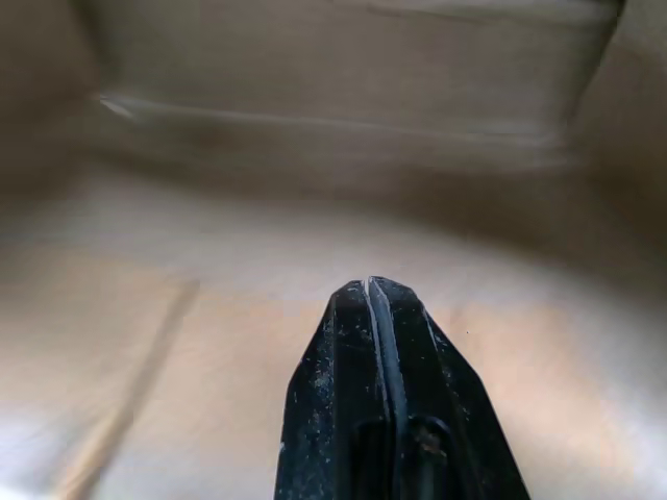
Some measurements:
Can you tell how far the surface at x=383, y=381 is from the camera? Answer: Approx. 6.4 cm
So how far away from us is the surface at x=396, y=289 in this picture? Answer: Approx. 8.4 cm
What is the Euclidean distance between the surface at x=383, y=381 and the surface at x=463, y=365? Answer: Approx. 1.4 cm
Next, the distance between the surface at x=403, y=304 and the surface at x=317, y=461. Answer: Approx. 3.4 cm
From where the camera is, is the surface at x=403, y=304 the more distant one compared to the surface at x=317, y=461? Answer: Yep
In this picture, how far from the camera is the surface at x=419, y=368? Answer: Approx. 6.6 cm
